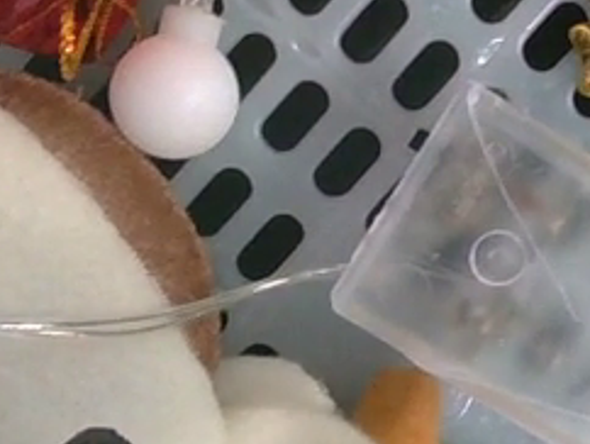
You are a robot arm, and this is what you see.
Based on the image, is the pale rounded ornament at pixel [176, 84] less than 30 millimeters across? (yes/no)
yes

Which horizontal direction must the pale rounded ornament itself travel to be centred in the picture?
right

